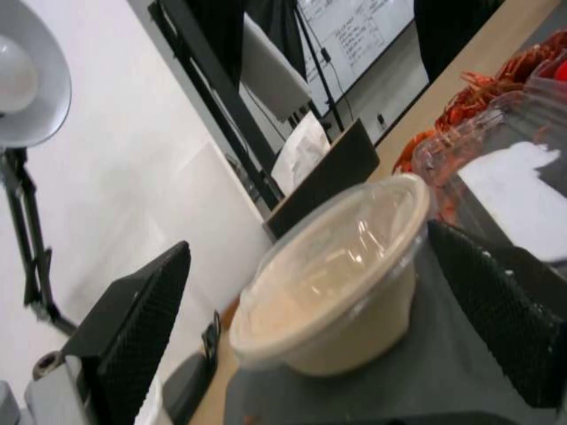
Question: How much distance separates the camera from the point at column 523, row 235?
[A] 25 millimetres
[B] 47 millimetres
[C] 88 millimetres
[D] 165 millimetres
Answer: [D]

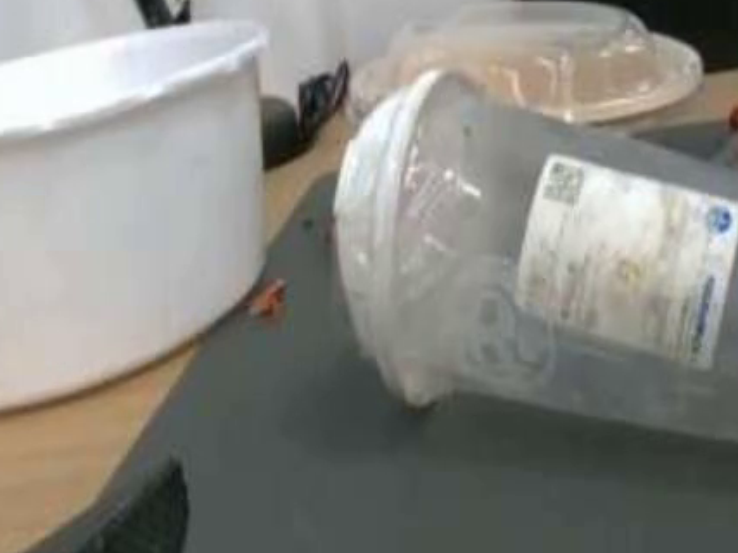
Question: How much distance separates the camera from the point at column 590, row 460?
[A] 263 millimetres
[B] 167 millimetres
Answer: [A]

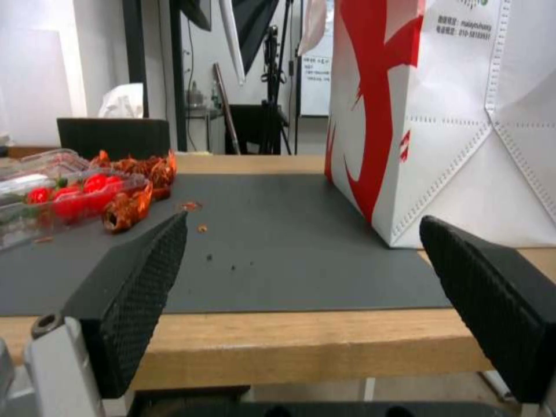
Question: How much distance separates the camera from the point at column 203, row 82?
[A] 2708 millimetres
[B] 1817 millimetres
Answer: [A]

